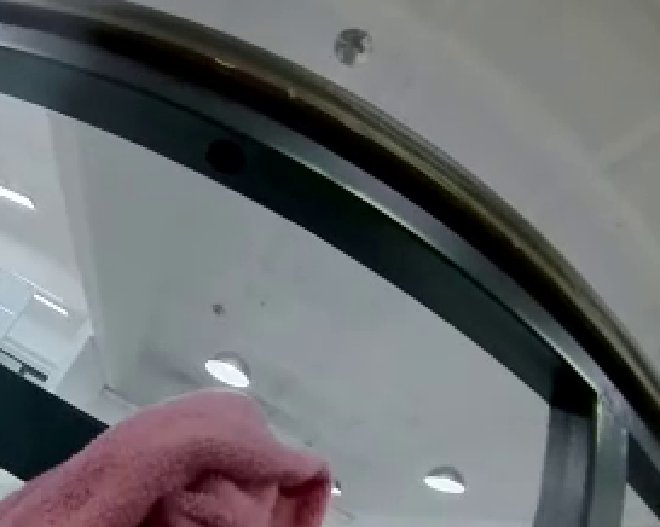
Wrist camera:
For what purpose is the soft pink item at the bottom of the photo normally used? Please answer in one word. Wiping
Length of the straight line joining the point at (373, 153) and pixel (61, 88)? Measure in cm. roughly 17.7 centimeters
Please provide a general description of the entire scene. A dark, curved frame crosses the photo, with a pale, smooth surface beyond its outer edge. Within the frame, a light-coloured ceiling and several bright lights are visible. A piece of soft pink fabric occupies the lower left part of the view.
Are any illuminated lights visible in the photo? Yes, several illuminated lights are visible.
